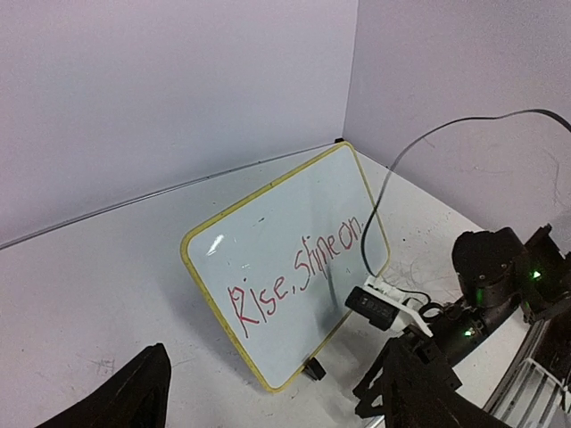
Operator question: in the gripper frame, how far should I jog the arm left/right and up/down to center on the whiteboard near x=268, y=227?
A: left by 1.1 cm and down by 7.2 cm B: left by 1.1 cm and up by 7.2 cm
A
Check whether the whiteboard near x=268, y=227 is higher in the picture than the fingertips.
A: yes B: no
A
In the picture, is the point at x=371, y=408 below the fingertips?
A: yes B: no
A
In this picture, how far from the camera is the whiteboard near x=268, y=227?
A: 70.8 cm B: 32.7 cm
B
